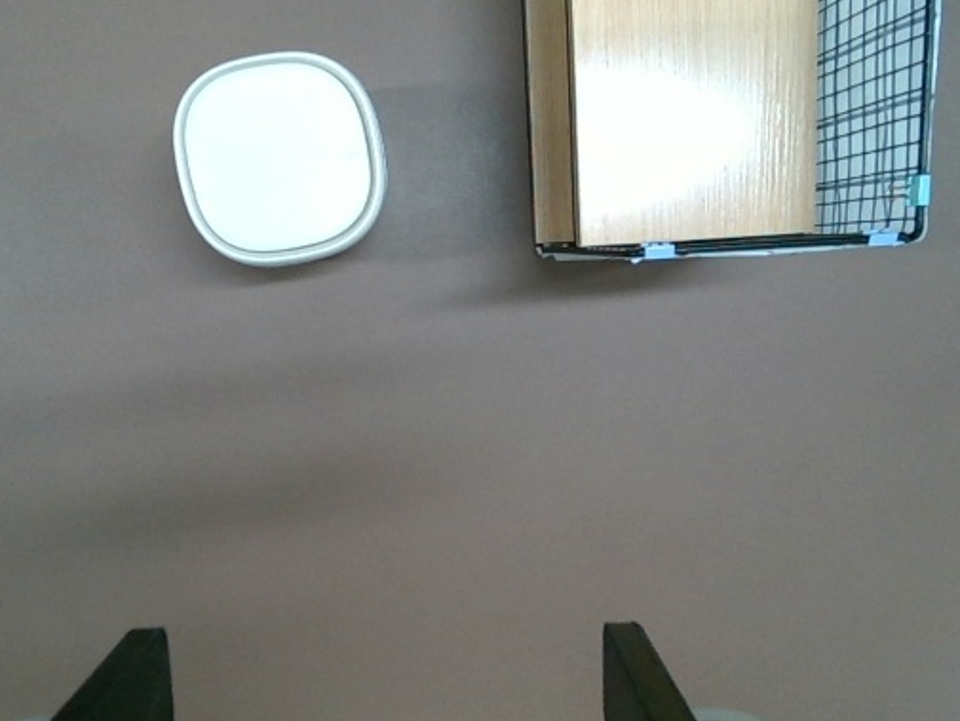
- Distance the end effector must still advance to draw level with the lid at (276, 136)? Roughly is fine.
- 335 millimeters
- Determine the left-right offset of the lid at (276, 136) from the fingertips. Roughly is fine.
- 96 millimeters left
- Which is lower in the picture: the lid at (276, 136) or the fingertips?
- the fingertips
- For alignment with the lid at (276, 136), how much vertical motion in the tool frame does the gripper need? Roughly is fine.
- 159 millimeters up
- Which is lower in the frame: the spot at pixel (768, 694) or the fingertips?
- the spot at pixel (768, 694)
